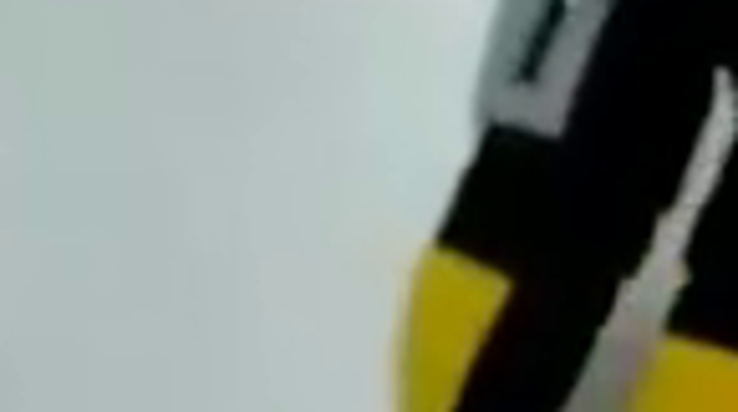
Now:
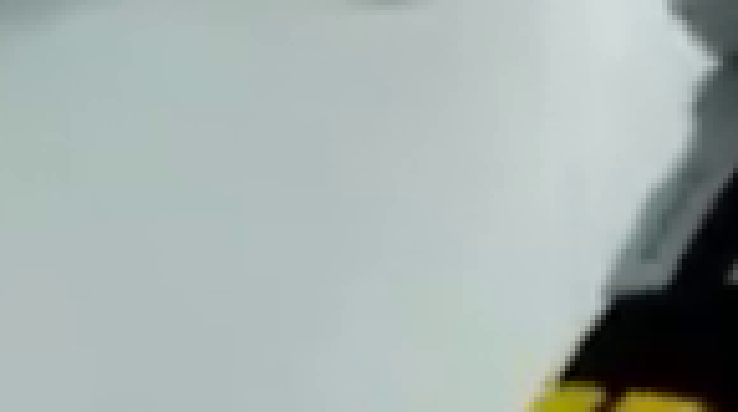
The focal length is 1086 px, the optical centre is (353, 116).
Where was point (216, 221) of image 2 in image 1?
[47, 13]
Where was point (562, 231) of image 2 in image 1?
out of view
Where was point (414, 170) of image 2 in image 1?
out of view
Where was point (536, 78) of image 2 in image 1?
out of view
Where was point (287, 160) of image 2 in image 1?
out of view
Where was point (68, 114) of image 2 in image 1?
out of view
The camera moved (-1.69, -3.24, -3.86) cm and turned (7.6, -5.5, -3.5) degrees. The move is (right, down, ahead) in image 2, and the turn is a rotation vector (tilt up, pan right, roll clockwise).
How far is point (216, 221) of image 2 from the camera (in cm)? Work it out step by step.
In image 1: (47, 13)
Lens distortion: too large to triangulate
Estimated depth ≈ 41.6 cm
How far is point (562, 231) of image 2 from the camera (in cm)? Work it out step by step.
In image 1: out of view, so can't triangulate
Estimated depth ≈ 38.4 cm
